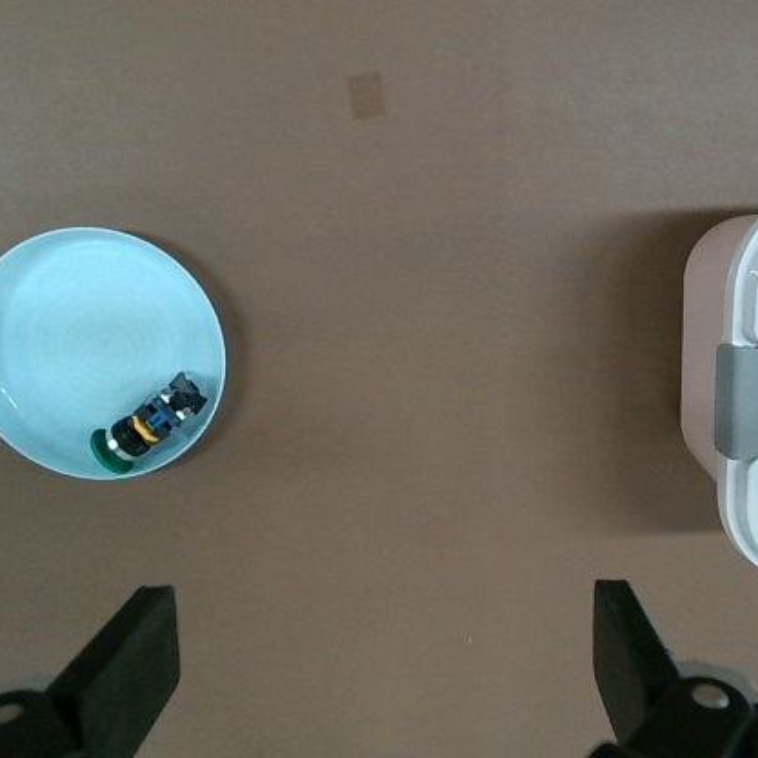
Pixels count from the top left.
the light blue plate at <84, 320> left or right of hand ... Left.
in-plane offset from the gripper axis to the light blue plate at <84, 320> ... Left: 24.7 cm, up: 3.8 cm.
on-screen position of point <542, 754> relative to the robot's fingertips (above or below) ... Below.
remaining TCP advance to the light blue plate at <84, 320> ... 35.3 cm.
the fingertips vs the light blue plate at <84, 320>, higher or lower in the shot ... Lower.
